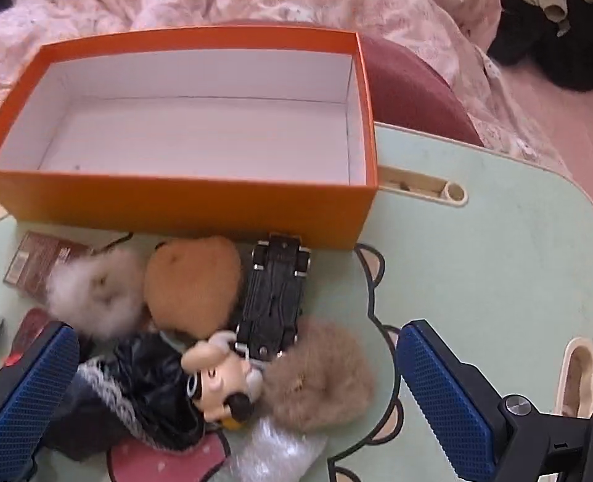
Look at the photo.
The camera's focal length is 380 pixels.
Measured from the camera, the empty orange box seen at (175, 196) is 17.6 cm away.
Seen from the camera, the brown plush seen at (191, 282) lies at a depth of 18.0 cm.
The range from the camera to the tan pompom seen at (317, 381) is 16.4 cm.
The z-distance from the camera to the white pompom seen at (95, 288) is 17.0 cm.
The distance from the camera to point (112, 180) is 16.3 cm.
From the viewpoint of this photo, the black toy car seen at (274, 294) is 18.8 cm away.
Seen from the camera, of point (358, 116) and point (213, 84) the further one is point (213, 84).
Measured point to point, point (223, 58) and the empty orange box seen at (175, 196) are 12.3 cm apart.
